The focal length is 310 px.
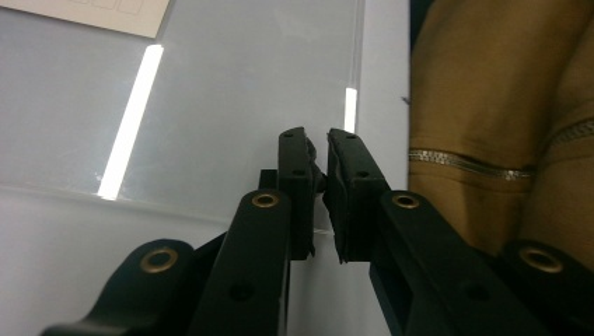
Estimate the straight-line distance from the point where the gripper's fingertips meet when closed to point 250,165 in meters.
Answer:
0.025

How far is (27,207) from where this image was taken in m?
0.101

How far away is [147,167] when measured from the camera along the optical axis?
0.363 ft

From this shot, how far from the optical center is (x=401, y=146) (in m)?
0.129

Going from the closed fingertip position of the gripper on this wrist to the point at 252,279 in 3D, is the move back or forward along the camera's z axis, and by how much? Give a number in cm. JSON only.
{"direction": "back", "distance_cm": 5.3}

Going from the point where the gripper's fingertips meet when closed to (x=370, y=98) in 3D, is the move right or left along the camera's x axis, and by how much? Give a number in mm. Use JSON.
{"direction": "right", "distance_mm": 28}

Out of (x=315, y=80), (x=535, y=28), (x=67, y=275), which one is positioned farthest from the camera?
(x=535, y=28)

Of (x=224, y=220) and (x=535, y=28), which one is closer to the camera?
(x=224, y=220)

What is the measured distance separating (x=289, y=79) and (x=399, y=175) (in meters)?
0.062

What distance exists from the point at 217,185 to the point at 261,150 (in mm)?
21

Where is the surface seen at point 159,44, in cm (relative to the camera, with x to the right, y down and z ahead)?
(-5.9, -5.3, 12.8)

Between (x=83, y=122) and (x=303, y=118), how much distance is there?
8.4 cm

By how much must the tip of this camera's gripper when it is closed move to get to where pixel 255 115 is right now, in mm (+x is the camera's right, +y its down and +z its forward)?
(-22, -17, 16)

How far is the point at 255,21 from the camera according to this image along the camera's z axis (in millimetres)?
139

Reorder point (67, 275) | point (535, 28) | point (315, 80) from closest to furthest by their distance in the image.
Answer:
point (67, 275), point (315, 80), point (535, 28)

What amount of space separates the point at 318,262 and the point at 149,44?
0.369ft

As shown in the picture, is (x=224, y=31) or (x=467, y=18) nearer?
(x=224, y=31)

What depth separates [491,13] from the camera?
187mm

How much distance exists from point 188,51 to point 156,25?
1.9 cm

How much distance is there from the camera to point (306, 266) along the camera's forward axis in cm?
10.6

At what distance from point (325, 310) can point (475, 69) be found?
6.47 inches

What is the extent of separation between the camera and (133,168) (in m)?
0.110

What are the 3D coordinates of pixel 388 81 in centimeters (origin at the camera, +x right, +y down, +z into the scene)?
(4.2, -4.0, 13.9)

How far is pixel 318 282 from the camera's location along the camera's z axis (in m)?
0.107

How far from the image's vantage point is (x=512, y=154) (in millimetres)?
167

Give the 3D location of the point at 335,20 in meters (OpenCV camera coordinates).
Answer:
(0.018, -0.071, 0.146)
